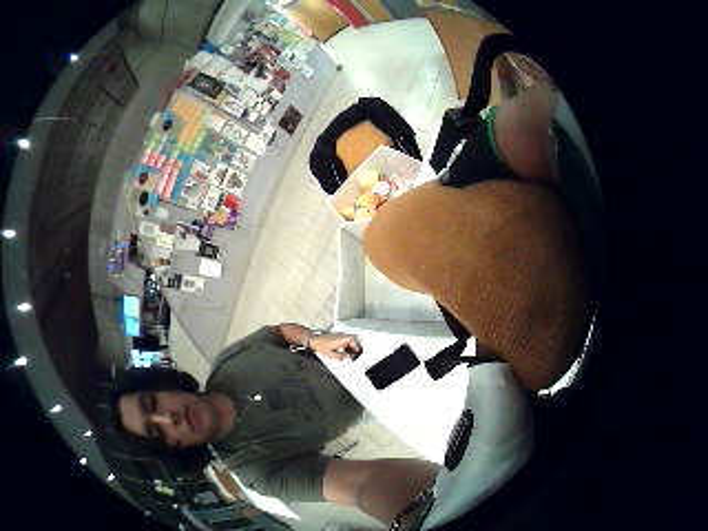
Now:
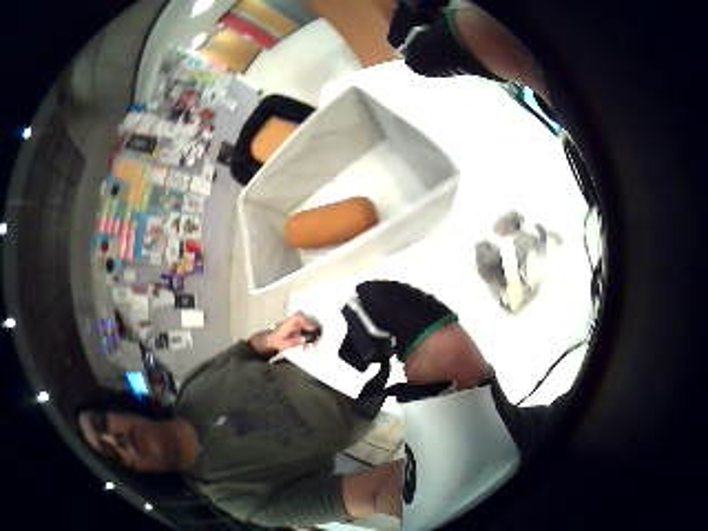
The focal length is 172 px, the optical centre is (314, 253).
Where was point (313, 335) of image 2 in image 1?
[356, 354]
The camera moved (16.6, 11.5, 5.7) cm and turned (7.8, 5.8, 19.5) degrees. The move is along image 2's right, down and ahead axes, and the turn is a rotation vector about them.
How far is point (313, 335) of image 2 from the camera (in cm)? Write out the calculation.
Match in image 1: (356, 354)
Lens distortion: too large to triangulate
Depth by eye: about 36.2 cm
